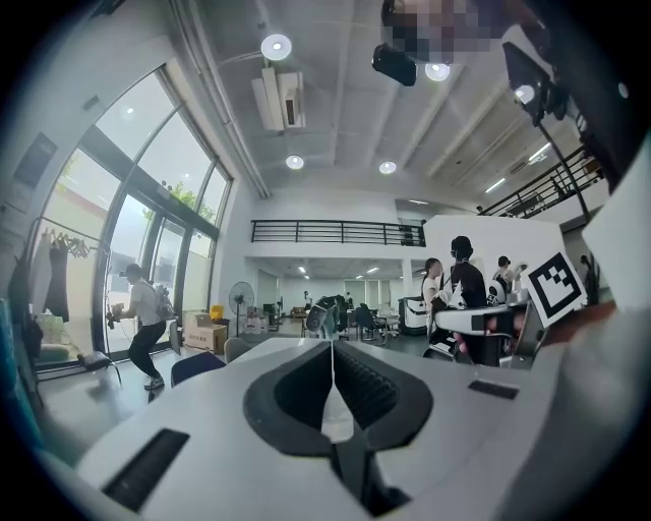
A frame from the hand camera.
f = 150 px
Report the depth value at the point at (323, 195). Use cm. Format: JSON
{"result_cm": 517.9}
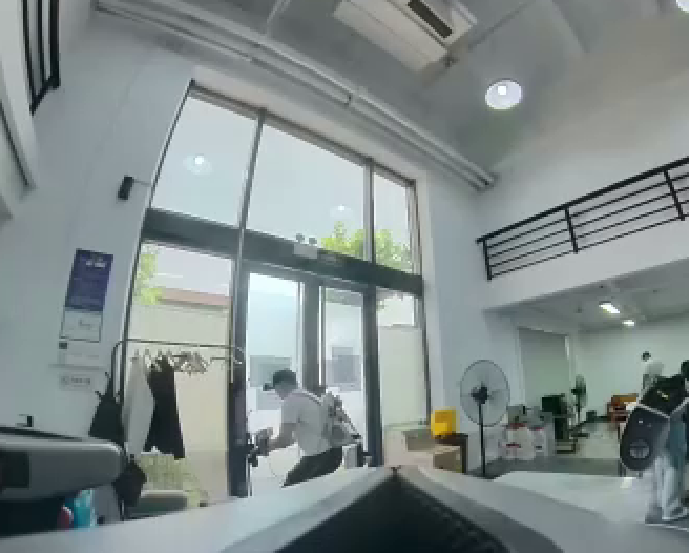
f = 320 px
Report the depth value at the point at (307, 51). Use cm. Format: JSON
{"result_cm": 405.2}
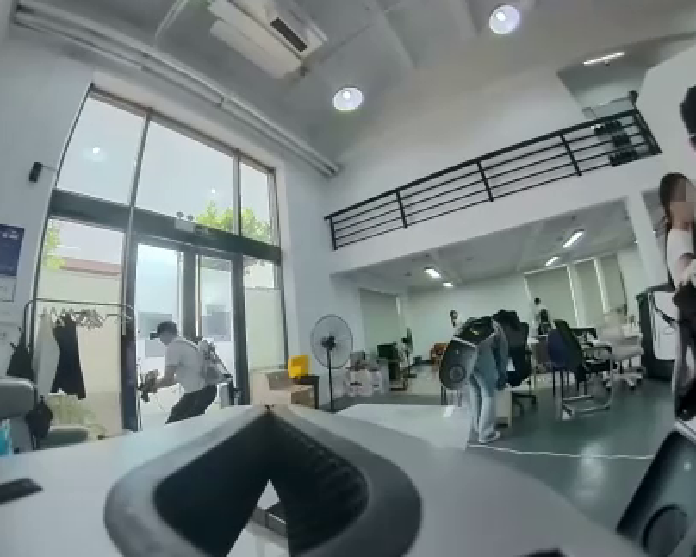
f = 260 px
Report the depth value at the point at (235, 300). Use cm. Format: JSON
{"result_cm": 348.3}
